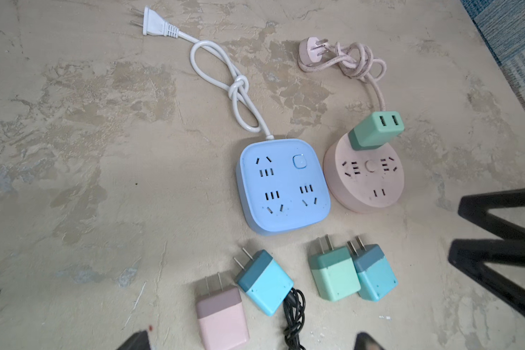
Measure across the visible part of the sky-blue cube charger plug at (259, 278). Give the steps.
Real span ≈ 4.1 cm
Opposite edges: (245, 293), (276, 262)
Span in pixels = sqrt((276 - 245)^2 + (293 - 262)^2) = 44 px
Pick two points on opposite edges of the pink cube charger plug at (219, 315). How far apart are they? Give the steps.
Real span ≈ 4.0 cm
Opposite edges: (198, 320), (243, 310)
Span in pixels = sqrt((243 - 198)^2 + (320 - 310)^2) = 46 px
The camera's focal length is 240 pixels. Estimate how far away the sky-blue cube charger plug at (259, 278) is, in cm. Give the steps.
Depth = focal length * real span / span in pixels = 240 * 4.1 / 44 = 22.4 cm
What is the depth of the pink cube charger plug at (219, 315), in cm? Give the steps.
Depth = focal length * real span / span in pixels = 240 * 4.0 / 46 = 20.9 cm
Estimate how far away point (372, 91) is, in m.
0.392
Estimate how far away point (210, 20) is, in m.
0.355
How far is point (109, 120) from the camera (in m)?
0.271
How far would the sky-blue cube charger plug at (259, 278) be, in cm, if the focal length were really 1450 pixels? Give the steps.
Depth = focal length * real span / span in pixels = 1450 * 4.1 / 44 = 135.1 cm
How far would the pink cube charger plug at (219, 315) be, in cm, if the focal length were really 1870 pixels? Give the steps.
Depth = focal length * real span / span in pixels = 1870 * 4.0 / 46 = 162.6 cm
